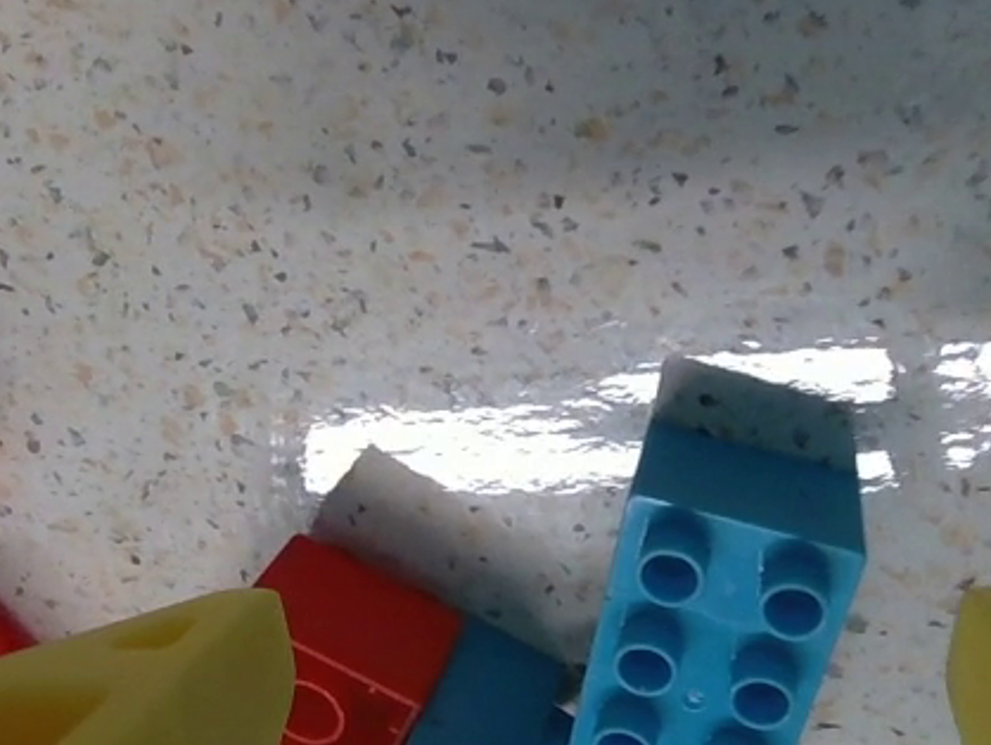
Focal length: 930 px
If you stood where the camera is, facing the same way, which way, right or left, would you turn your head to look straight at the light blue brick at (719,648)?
right
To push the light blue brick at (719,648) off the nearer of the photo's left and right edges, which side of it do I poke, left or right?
left
